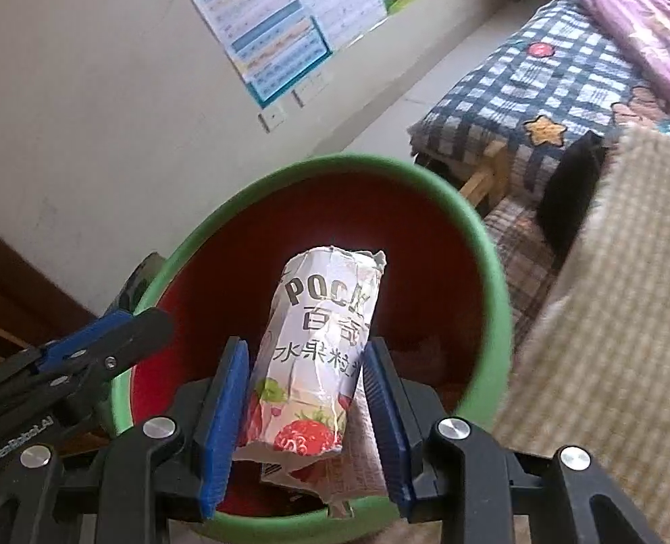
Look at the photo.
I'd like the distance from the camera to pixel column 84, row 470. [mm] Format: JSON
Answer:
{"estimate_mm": 65}
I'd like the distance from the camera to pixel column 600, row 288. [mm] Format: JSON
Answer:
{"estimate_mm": 211}
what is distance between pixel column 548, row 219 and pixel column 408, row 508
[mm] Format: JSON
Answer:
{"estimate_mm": 739}
